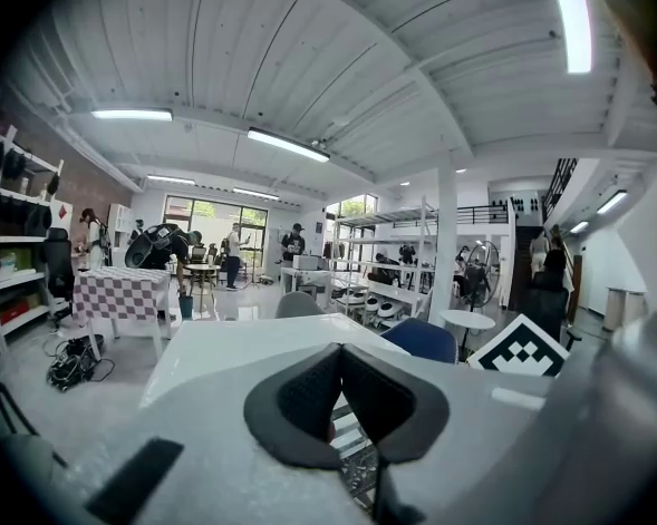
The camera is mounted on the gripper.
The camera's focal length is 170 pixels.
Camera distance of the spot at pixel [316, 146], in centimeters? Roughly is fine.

213 cm.

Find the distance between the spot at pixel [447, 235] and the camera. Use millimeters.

2123 mm.

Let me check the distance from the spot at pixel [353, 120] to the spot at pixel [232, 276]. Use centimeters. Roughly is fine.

407 cm.

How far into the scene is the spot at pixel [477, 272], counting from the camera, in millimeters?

1488 mm.

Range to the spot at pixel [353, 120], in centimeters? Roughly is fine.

187 cm.

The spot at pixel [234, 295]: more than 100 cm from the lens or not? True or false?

True.

